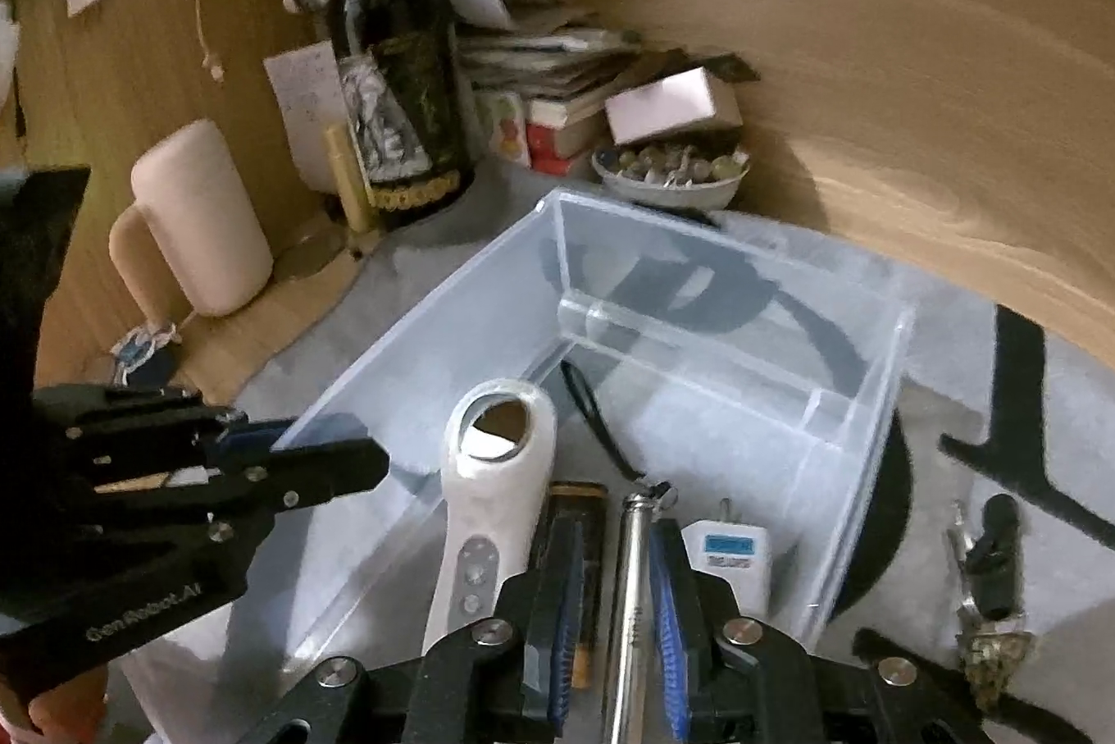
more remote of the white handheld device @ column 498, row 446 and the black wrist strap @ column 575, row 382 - the black wrist strap
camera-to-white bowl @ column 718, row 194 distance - 29.8 centimetres
